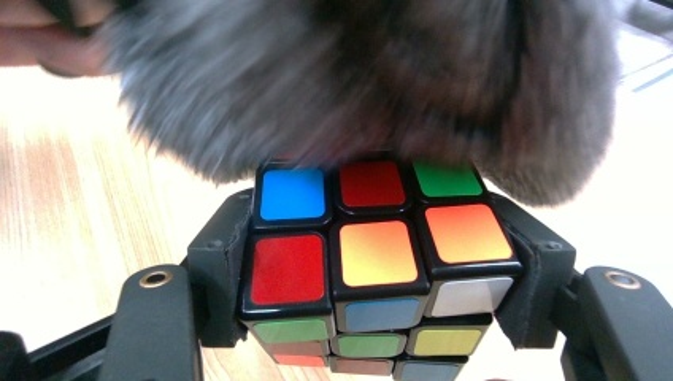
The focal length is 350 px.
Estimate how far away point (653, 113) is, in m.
0.356
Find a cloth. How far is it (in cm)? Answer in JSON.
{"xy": [357, 78], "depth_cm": 8.1}
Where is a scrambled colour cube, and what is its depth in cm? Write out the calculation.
Pixel: (373, 254)
Edge pixels: (246, 250), (513, 279)
Span in the image = sqrt((513 - 246)**2 + (279 - 250)**2) = 269 px
Actual span ~ 5.7 cm
Depth = focal length * actual span / span in the image = 350 * 5.7 / 269 = 7.4 cm
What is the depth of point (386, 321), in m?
0.075
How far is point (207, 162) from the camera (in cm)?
9.7
